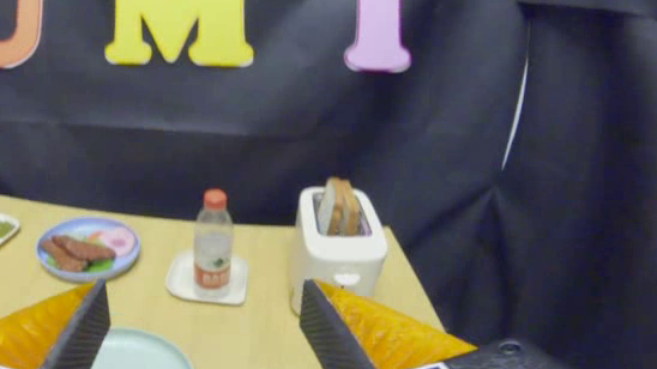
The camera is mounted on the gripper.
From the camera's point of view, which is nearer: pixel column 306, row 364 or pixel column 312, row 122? pixel column 306, row 364
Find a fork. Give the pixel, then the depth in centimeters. Fork not visible
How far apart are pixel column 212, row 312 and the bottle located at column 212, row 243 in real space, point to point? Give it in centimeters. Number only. 14.2
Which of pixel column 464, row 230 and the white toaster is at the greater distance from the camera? pixel column 464, row 230
